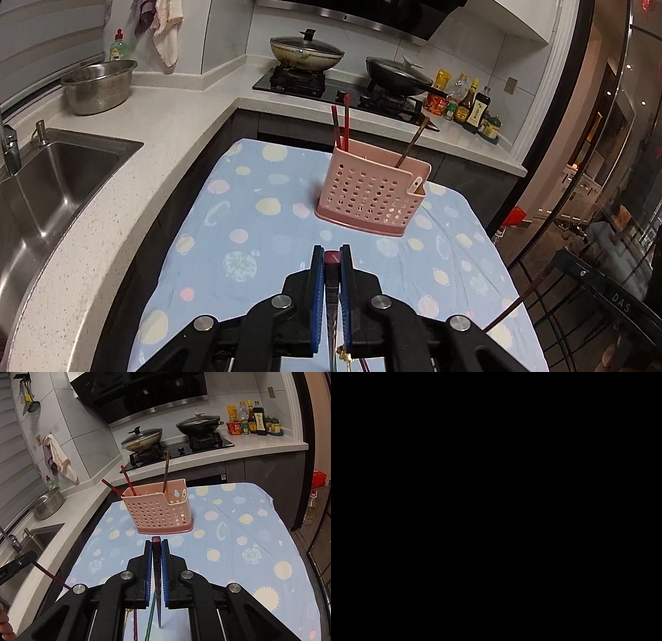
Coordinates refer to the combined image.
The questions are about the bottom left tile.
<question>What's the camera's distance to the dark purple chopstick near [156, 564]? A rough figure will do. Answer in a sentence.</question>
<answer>Along the camera's viewing axis, the dark purple chopstick near [156, 564] is 12 centimetres out.</answer>
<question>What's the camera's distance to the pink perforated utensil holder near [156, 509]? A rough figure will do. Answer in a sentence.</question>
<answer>Along the camera's viewing axis, the pink perforated utensil holder near [156, 509] is 43 centimetres out.</answer>
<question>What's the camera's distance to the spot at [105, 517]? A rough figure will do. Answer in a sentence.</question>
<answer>Along the camera's viewing axis, the spot at [105, 517] is 66 centimetres out.</answer>
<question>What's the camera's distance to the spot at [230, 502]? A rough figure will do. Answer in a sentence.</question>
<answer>Along the camera's viewing axis, the spot at [230, 502] is 51 centimetres out.</answer>
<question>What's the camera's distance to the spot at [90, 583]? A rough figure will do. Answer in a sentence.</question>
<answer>Along the camera's viewing axis, the spot at [90, 583] is 37 centimetres out.</answer>
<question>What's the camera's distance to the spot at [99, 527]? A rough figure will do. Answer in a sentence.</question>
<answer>Along the camera's viewing axis, the spot at [99, 527] is 60 centimetres out.</answer>
